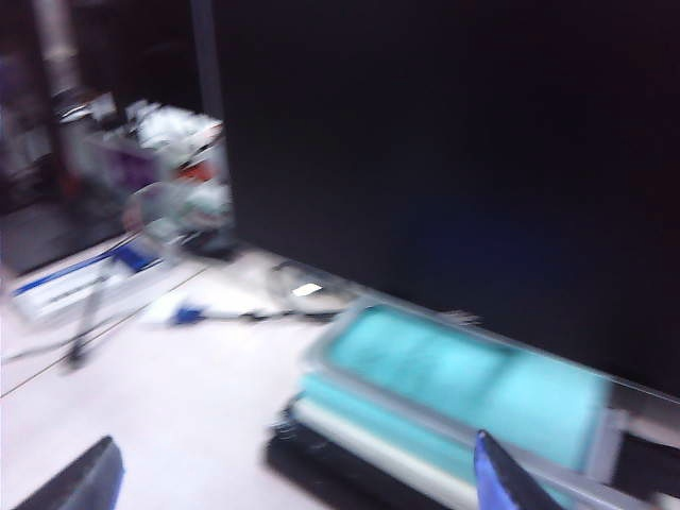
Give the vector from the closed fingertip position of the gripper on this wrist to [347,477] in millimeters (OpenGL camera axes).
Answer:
(11, -170, -353)

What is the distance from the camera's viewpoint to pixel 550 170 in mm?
324

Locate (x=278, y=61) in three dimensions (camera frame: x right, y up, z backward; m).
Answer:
(-0.055, 0.158, -0.399)

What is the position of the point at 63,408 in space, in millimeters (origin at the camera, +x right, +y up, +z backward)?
(-328, -180, -562)

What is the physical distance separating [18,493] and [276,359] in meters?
0.297

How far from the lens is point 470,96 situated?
1.080ft

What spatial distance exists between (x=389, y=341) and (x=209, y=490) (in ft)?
0.759

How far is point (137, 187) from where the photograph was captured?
86.1cm

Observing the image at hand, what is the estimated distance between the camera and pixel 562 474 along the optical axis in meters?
0.384

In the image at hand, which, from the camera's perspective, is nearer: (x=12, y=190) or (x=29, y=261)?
(x=29, y=261)

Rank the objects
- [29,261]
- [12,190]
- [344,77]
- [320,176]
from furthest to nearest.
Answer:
[12,190] > [29,261] > [320,176] > [344,77]

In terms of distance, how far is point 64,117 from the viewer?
0.857m

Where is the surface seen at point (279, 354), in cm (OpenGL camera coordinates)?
(-8.7, -13.4, -63.9)

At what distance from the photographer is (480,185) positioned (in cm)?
35.5

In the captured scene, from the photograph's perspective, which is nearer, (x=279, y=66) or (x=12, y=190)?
(x=279, y=66)

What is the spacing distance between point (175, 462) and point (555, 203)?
44.2 cm

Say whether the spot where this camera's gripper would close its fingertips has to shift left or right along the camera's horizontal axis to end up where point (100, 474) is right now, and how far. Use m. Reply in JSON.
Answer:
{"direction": "left", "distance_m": 0.034}

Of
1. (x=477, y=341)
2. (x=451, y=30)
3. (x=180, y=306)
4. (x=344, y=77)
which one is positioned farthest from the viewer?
(x=180, y=306)

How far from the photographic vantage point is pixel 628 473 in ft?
1.569

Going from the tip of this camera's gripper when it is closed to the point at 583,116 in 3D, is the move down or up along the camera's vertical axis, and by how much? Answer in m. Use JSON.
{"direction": "up", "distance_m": 0.121}

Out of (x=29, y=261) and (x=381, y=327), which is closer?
(x=381, y=327)

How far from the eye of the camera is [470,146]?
1.134 feet

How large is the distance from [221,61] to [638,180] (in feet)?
1.121

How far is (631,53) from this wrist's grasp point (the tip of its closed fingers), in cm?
28.5

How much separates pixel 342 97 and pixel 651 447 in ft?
1.554

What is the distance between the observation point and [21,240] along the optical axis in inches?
33.71

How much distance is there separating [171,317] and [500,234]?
492 millimetres
